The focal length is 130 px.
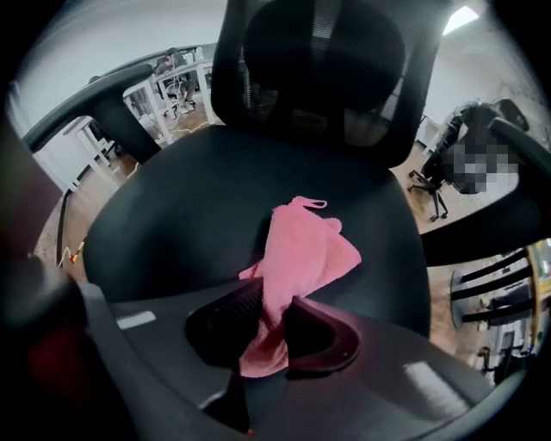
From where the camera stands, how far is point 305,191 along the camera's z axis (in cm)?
16.4

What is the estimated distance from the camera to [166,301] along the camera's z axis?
0.043m

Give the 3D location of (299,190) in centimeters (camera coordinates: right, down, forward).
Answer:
(3.0, -3.5, 16.4)

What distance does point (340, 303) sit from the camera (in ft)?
0.317

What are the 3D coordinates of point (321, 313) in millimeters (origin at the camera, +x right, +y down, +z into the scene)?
(25, 53, 61)

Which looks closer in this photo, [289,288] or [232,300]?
[232,300]

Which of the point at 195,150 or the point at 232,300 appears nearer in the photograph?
the point at 232,300

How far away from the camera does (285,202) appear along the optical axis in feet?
0.500

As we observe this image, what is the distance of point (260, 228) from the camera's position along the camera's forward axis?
0.440 ft

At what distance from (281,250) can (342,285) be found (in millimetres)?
68

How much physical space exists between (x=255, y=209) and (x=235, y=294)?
95 mm

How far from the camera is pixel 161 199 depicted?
142 mm

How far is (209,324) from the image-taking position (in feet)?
0.147

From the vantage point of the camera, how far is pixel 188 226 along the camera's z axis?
5.10 inches

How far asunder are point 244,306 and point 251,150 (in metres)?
0.225

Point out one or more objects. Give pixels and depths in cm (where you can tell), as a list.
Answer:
- mesh backrest [326,68]
- chair seat [188,214]: 13.7 cm
- pink cloth [300,258]: 11.0 cm

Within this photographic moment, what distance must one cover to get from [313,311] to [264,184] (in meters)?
0.147

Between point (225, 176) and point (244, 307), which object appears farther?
point (225, 176)
